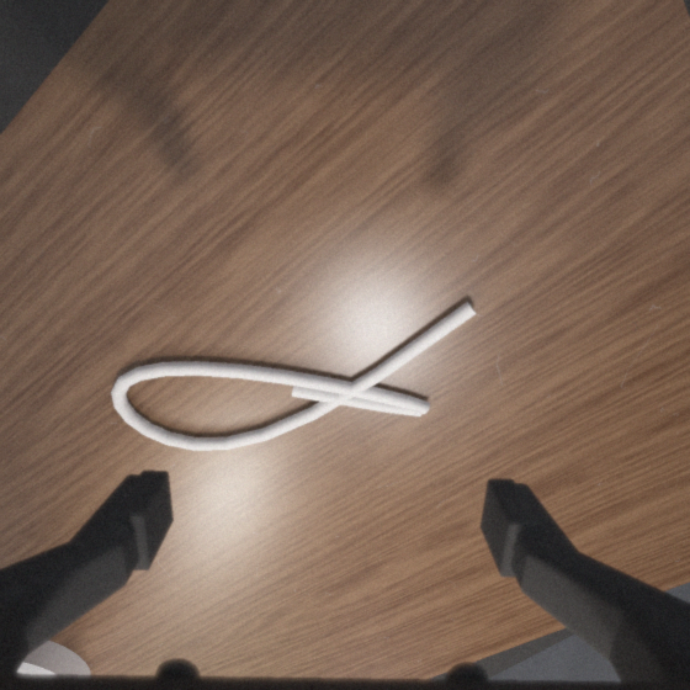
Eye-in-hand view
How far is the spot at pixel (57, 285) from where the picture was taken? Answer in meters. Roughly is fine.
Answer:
0.20 m
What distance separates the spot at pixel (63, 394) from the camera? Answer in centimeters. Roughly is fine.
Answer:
23 cm
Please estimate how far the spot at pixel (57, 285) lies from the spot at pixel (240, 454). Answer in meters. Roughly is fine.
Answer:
0.12 m
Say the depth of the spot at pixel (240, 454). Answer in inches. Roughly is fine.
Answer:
10 in
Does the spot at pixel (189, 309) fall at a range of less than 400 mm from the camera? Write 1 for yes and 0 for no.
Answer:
1
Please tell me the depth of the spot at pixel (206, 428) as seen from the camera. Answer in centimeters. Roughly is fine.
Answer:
24 cm
